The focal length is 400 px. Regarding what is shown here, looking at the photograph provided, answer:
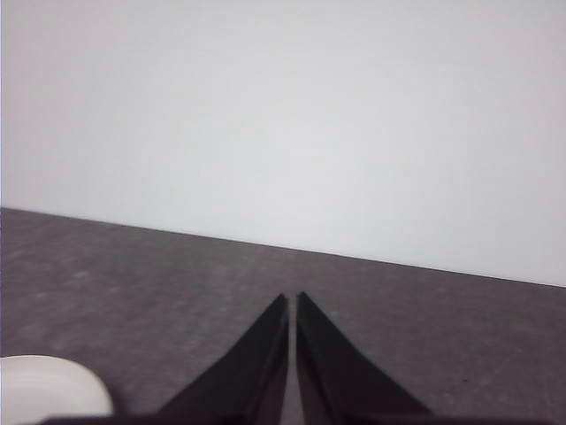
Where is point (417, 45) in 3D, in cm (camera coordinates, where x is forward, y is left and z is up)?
(63.6, -20.3, 26.3)

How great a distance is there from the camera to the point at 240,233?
810 mm

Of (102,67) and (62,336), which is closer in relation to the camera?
(62,336)

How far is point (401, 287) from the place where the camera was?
69.9 centimetres

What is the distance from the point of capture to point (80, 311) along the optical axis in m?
0.577

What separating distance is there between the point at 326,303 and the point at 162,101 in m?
0.469

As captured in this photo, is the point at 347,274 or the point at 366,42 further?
the point at 347,274

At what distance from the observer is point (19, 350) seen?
0.498 m

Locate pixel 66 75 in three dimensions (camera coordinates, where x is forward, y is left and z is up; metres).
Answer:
(0.754, 0.420, 0.255)

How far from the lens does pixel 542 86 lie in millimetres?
626

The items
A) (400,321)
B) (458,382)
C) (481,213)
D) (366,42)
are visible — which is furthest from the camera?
(481,213)

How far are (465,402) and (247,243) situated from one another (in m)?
0.485

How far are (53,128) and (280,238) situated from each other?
19.80 inches

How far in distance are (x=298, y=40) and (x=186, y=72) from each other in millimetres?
208

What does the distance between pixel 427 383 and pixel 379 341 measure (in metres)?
0.086

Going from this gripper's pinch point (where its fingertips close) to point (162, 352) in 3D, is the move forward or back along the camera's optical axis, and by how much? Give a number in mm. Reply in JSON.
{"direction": "forward", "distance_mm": 387}

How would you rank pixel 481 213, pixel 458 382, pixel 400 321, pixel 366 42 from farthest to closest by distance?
pixel 481 213
pixel 366 42
pixel 400 321
pixel 458 382

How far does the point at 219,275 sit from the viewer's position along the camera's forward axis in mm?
693

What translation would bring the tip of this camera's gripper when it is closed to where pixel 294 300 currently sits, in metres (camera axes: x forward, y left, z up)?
(0.516, -0.005, -0.114)

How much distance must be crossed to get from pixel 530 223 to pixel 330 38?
0.470 meters

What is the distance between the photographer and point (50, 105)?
0.782 m

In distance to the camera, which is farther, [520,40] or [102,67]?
[102,67]

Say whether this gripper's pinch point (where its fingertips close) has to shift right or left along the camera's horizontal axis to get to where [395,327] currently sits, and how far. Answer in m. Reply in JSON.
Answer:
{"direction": "right", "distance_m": 0.156}

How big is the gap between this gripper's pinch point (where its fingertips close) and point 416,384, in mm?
435

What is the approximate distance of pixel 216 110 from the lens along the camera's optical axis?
728mm

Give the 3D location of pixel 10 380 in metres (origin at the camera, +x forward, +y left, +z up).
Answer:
(0.434, 0.306, -0.185)

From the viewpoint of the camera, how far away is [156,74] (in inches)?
28.50
